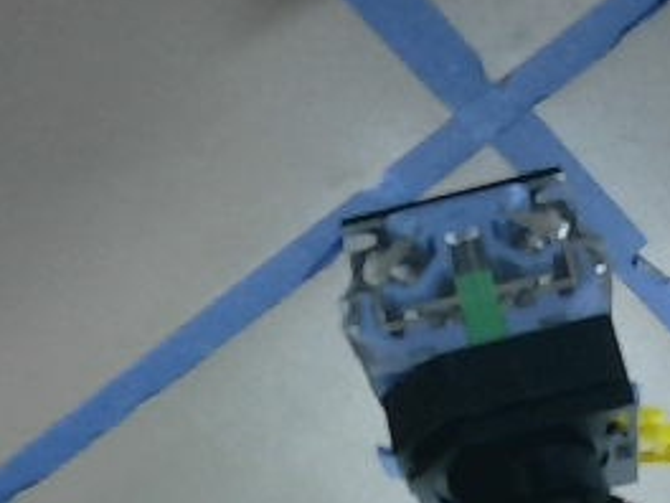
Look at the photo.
Tell me the distance between pixel <544, 8> and the blue tape crossing at <486, 105>.
Answer:
2 centimetres
Quick one: depth of pixel <16, 262>?
Answer:
21 centimetres
How far does the camera sit from the blue tape crossing at <486, 105>?
Answer:
21 centimetres
Tell me how far into the scene pixel <318, 214> sits, measured from the camera.
Answer:
22 centimetres
how much farther is pixel <67, 494> compared to pixel <501, 62>
Answer:
5 centimetres
Checking: how far is pixel <544, 8> from my camera right now?
Answer:
20 centimetres
So how far away from us is pixel <3, 102> in this picture?
Answer:
19 centimetres
For this image, determine the depth of pixel <574, 57>.
Answer:
21 centimetres
